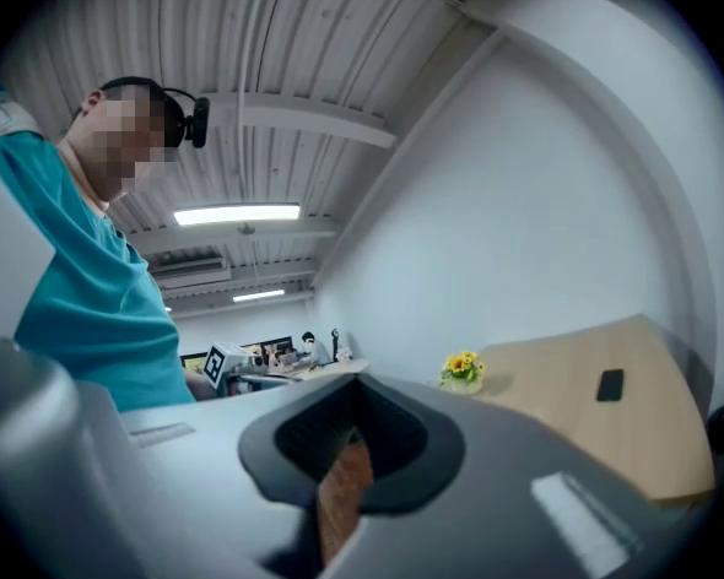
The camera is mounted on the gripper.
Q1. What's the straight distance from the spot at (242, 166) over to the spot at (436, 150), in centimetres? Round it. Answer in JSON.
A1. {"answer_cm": 159}

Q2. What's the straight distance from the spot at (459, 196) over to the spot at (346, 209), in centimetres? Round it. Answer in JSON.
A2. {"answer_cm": 166}

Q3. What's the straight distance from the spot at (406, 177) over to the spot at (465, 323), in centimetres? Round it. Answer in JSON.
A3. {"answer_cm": 142}

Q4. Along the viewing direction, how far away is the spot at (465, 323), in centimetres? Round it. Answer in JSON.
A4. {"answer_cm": 135}

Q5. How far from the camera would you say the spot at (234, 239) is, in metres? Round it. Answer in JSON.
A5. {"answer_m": 2.12}

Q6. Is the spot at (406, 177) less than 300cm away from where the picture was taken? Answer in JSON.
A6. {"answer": true}

